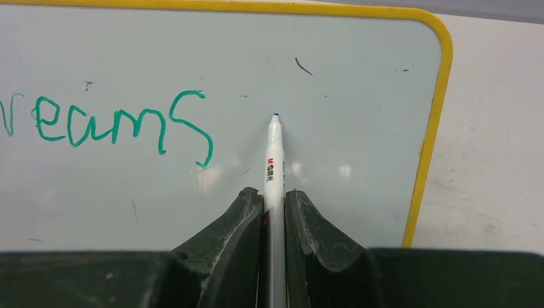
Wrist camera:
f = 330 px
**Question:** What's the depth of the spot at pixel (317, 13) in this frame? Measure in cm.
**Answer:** about 17.3 centimetres

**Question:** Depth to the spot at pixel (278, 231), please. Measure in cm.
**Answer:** about 12.2 centimetres

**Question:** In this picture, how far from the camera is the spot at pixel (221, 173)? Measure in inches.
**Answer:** about 8.4 inches

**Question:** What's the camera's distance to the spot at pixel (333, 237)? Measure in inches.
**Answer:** about 3.4 inches

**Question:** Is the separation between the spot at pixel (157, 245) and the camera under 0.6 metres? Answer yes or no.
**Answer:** yes

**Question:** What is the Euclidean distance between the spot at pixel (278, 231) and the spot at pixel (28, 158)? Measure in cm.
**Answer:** about 20.0 centimetres

